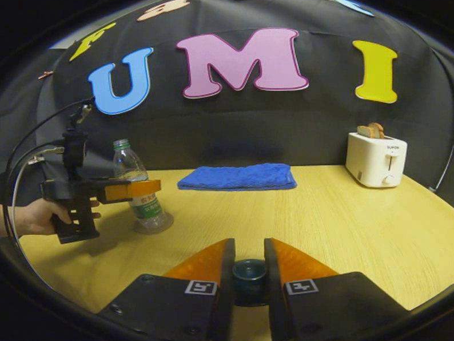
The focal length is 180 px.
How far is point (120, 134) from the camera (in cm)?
61.0
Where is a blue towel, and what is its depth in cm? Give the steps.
Position in the image: (268, 176)
Opposite edges: (181, 179), (291, 175)
Size in the image = sqrt((291 - 181)^2 + (179 - 175)^2) = 110 px
True size ≈ 35.2 cm
Depth = focal length * true size / size in the image = 180 * 35.2 / 110 = 57.6 cm
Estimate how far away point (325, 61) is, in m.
0.444
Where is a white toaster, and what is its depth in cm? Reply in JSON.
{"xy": [375, 154], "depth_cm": 39.0}
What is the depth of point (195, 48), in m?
0.453
